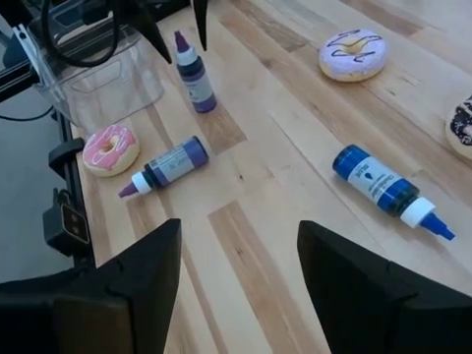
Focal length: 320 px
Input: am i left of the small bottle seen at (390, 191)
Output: Yes.
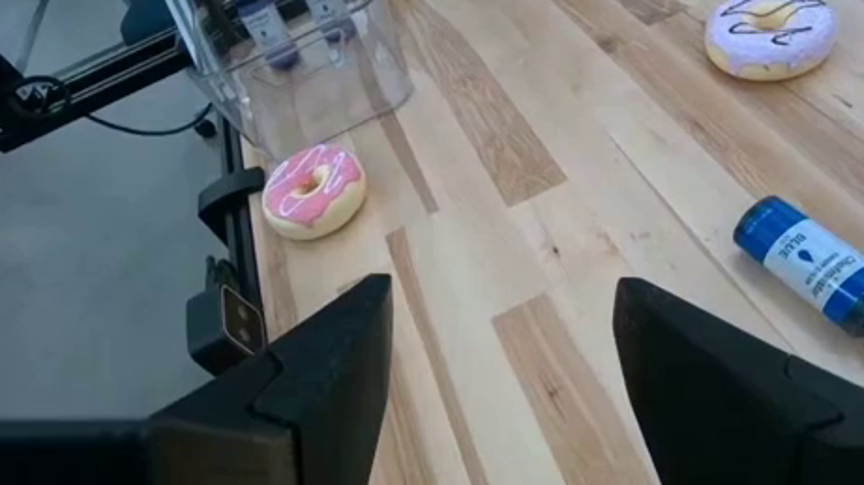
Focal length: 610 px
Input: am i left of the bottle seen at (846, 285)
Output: Yes.
